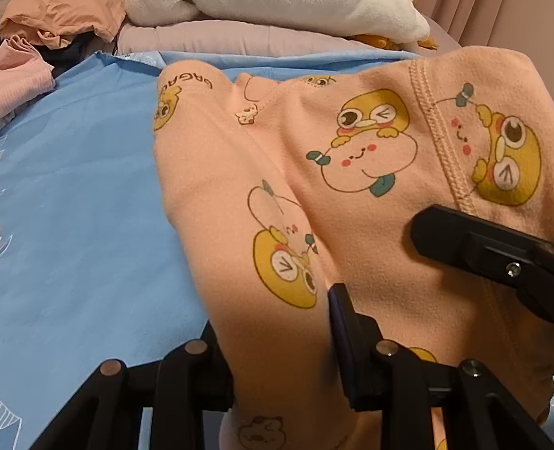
Q1. From the camera, how far is the spot at (x=145, y=116)?
A1. 325 millimeters

Q2. Work out how far the spot at (x=74, y=298) is from the camera's viewpoint.
A2. 176 millimeters

Q3. the depth at the spot at (x=319, y=445)?
A3. 74 millimeters

Q4. Give me the direct distance from the spot at (x=212, y=342) to the spot at (x=229, y=8).
A4. 519 millimeters

Q5. depth from camera for the spot at (x=405, y=222)
A5. 106 millimeters

Q6. How far back from the lens is the spot at (x=212, y=342)?
A6. 81 millimeters

